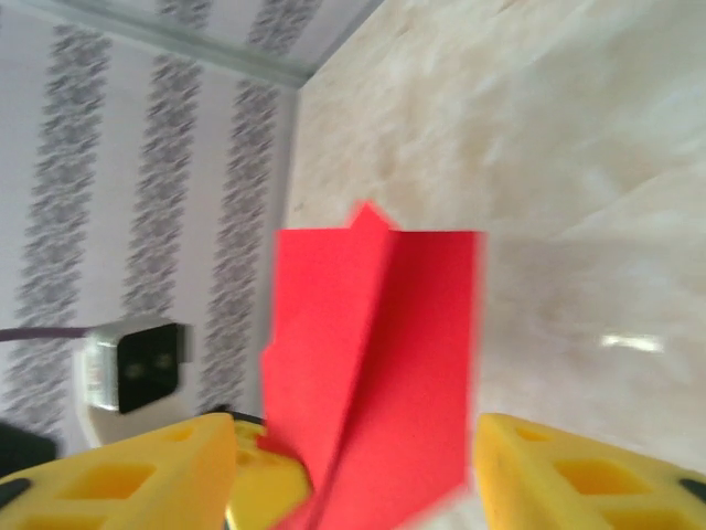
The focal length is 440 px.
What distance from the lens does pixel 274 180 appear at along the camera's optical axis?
2.450 ft

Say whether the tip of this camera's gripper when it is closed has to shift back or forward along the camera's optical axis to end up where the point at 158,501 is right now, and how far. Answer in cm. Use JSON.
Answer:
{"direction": "back", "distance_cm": 3.3}

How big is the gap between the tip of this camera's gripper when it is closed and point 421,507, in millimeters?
77

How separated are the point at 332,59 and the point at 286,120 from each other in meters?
0.166

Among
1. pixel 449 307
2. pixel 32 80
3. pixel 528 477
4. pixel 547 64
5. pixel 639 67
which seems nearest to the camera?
pixel 528 477

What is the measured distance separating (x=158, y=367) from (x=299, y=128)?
0.590 metres

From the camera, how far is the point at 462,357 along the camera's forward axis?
0.138m

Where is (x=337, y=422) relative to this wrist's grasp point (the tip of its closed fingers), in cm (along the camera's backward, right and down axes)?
(-6.7, -0.7, 2.1)

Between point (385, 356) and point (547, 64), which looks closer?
point (385, 356)

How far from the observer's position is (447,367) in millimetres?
140

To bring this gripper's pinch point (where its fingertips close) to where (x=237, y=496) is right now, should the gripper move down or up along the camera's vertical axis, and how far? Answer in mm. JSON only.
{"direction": "down", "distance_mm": 56}

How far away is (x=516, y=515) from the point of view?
0.234 feet

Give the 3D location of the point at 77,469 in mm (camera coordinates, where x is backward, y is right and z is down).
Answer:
(-67, -43, 31)

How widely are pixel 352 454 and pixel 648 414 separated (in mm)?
136

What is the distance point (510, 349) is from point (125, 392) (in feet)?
0.697

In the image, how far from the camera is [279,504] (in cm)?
17.3

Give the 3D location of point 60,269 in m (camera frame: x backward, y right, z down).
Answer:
(-0.627, -0.428, 0.000)

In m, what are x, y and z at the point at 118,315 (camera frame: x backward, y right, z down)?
(-0.663, -0.361, 0.070)

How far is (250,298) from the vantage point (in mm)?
743

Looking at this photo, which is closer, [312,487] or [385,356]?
[385,356]

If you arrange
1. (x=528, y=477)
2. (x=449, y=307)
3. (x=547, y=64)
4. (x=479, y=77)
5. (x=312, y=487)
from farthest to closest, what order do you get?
1. (x=479, y=77)
2. (x=547, y=64)
3. (x=312, y=487)
4. (x=449, y=307)
5. (x=528, y=477)

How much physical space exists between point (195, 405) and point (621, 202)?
0.687 metres

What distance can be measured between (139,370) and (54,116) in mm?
590

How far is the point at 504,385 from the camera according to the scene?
0.876ft

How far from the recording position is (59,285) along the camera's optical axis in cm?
62.7

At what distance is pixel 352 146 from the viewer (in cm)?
51.8
